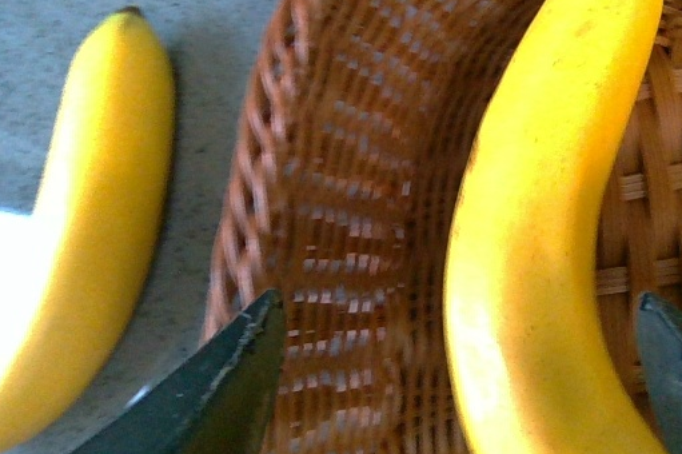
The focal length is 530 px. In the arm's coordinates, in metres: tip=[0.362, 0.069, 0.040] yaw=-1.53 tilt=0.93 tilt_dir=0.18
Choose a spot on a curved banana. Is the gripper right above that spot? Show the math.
Curved banana: pixel (554, 429)
Where the gripper would land: (471, 329)
Error right in the picture ≈ 0.017 m
Error up in the picture ≈ -0.022 m
Picture right, in the arm's axes = (cos(yaw), sin(yaw)) = (cos(-1.53), sin(-1.53)) = (0.041, -0.999)
Picture up, in the arm's axes = (-sin(yaw), cos(yaw)) = (0.999, 0.041)
Move = error right × picture right + error up × picture up = 0.017 × (0.041, -0.999) + (-0.022) × (0.999, 0.041) = (-0.021, -0.018) m
Goal = tip + move = (0.362, 0.069) + (-0.021, -0.018) = (0.341, 0.051) m
Distance to move = √((-0.021)² + (-0.018)²) = 0.028 m
Lined up (within 0.02 m)? 0.028 ≥ 0.02, so no
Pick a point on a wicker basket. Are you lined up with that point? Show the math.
Wicker basket: pixel (399, 22)
Where the gripper would land: (471, 329)
Error right in the picture ≈ -0.022 m
Error up in the picture ≈ 0.100 m
Picture right, in the arm's axes = (cos(yaw), sin(yaw)) = (cos(-1.53), sin(-1.53)) = (0.041, -0.999)
Picture up, in the arm's axes = (-sin(yaw), cos(yaw)) = (0.999, 0.041)
Move = error right × picture right + error up × picture up = -0.022 × (0.041, -0.999) + 0.100 × (0.999, 0.041) = (0.099, 0.026) m
Goal = tip + move = (0.362, 0.069) + (0.099, 0.026) = (0.461, 0.095) m
Distance to move = √(0.099² + 0.026²) = 0.102 m
Lined up (within 0.02 m)? 0.102 ≥ 0.02, so no
